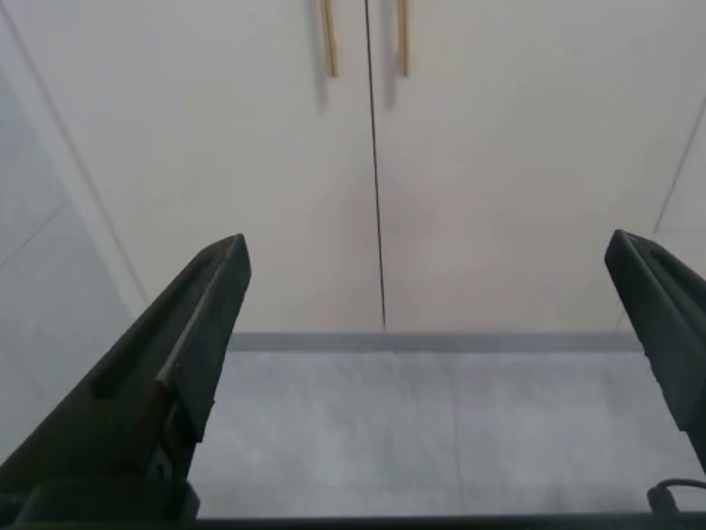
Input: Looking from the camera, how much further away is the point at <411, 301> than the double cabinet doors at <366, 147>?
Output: Approximately 189 mm.
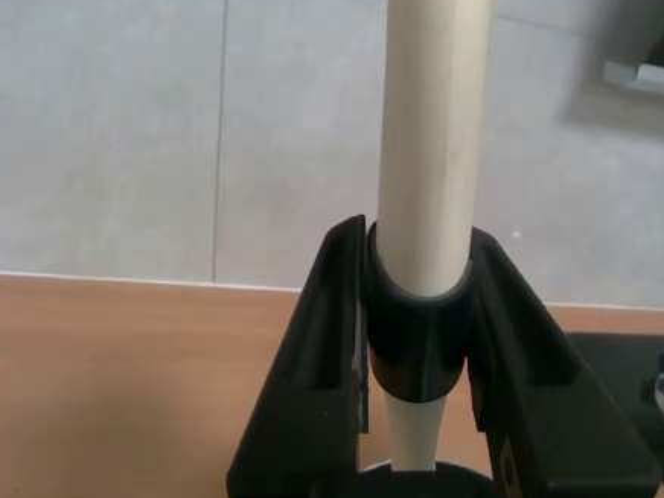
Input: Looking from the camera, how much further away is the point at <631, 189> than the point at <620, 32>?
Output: Approximately 131 mm.
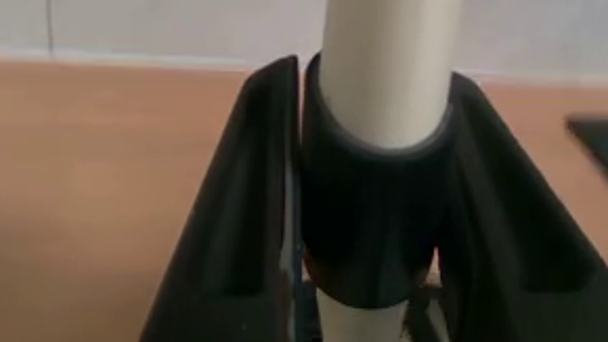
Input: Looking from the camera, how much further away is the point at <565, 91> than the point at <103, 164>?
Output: Approximately 255 mm.
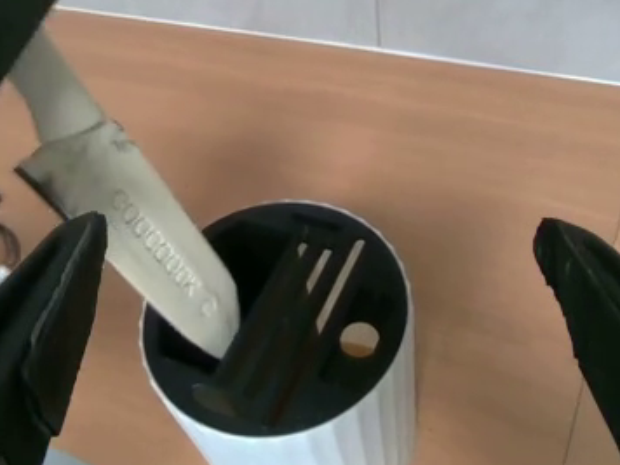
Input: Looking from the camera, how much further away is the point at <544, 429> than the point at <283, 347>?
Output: Approximately 154 mm.
